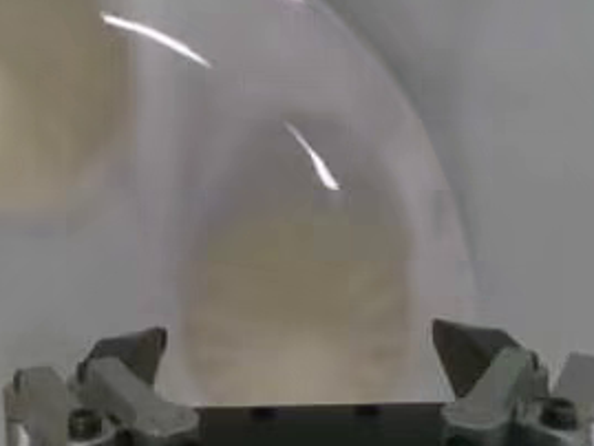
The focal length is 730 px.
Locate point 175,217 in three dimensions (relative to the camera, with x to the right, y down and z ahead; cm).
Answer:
(-4.4, -0.2, 26.1)

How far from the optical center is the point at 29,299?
24.9 centimetres

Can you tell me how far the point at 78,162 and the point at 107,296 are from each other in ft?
0.159

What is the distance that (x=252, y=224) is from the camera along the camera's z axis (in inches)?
10.47

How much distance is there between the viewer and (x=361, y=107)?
265mm

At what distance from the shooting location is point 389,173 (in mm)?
269

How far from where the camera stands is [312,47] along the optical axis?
26.2 cm

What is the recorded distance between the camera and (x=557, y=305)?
11.54 inches

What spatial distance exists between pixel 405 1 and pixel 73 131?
0.457ft

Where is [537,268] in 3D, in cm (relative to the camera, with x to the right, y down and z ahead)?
(9.6, 1.8, 29.3)

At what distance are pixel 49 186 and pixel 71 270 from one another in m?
0.030

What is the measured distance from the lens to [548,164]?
297 millimetres

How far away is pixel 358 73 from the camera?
0.264m

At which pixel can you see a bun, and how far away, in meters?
(292, 296), 0.267 meters

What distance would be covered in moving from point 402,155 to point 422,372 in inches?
3.14
